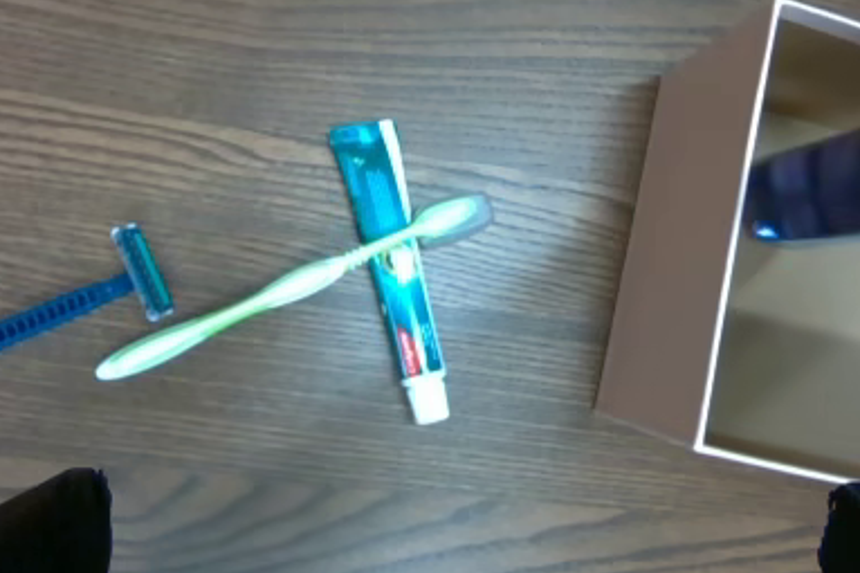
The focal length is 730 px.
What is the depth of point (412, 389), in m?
0.339
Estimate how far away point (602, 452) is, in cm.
37.0
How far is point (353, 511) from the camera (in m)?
0.342
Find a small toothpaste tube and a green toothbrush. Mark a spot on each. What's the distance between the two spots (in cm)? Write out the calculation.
Small toothpaste tube: pixel (362, 142), depth: about 35.2 cm
Green toothbrush: pixel (456, 216), depth: about 34.5 cm
Difference in the image plane: about 5.8 cm
Depth difference = 35.2 - 34.5 = 0.7 cm
Straight-line distance = sqrt(difference in the image plane^2 + depth difference^2) = sqrt(5.8^2 + 0.7^2) = 5.8 cm
